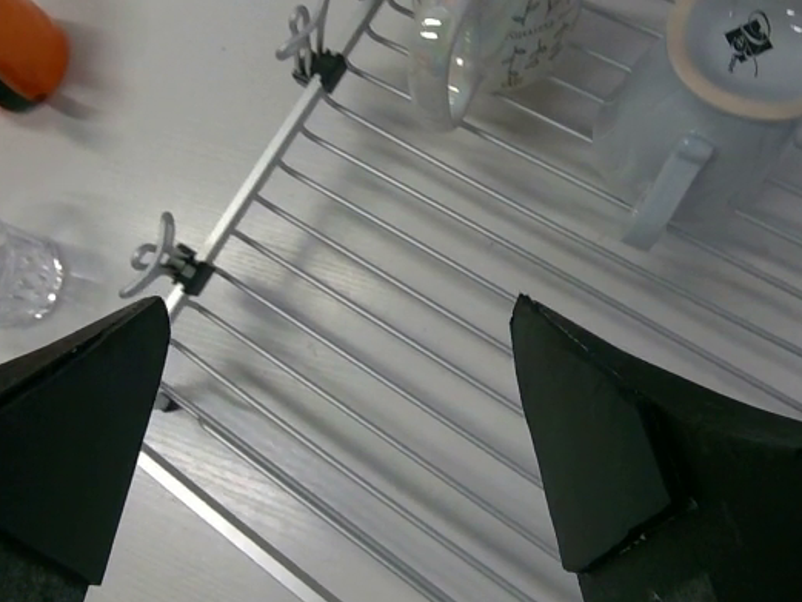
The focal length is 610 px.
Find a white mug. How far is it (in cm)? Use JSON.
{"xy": [704, 117], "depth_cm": 23.1}
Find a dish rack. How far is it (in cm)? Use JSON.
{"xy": [340, 428], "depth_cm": 35.7}
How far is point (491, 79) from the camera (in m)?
0.322
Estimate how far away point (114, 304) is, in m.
0.405
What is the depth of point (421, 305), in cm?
36.4
